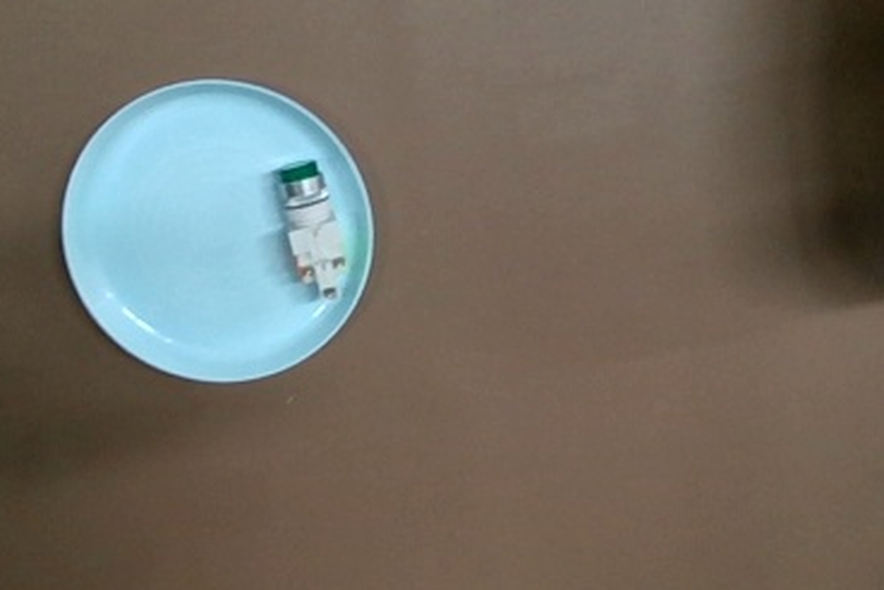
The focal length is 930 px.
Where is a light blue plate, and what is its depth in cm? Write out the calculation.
Pixel: (180, 265)
Endpoints: (63, 230), (372, 230)
Size in the image = 372 − 63 = 309 px
True size ≈ 18.6 cm
Depth = focal length × true size / size in the image = 930 × 18.6 / 309 = 56.0 cm
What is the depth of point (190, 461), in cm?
62.3
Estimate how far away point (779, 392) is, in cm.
62.5
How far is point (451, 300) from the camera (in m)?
0.595
